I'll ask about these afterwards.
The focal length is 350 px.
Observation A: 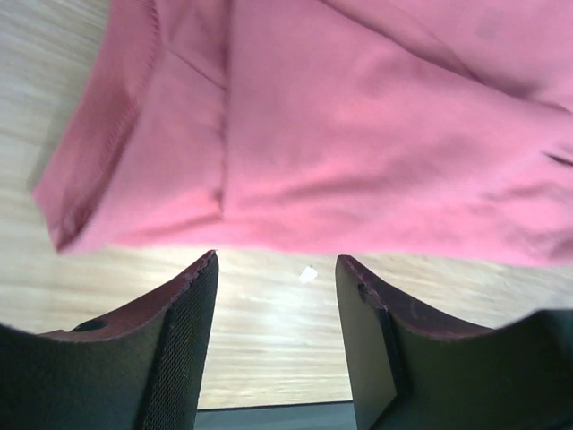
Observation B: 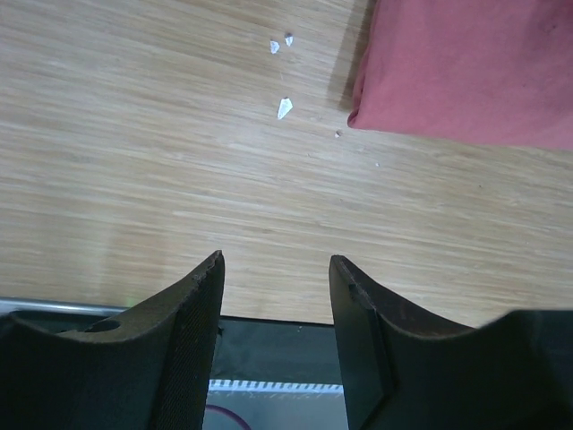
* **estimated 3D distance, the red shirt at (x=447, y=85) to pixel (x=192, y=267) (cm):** 25
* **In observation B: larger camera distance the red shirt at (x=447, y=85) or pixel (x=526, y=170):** pixel (x=526, y=170)
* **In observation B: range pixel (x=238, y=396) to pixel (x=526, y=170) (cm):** 41
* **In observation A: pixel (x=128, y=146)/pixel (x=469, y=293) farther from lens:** pixel (x=469, y=293)
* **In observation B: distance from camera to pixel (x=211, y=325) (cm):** 12
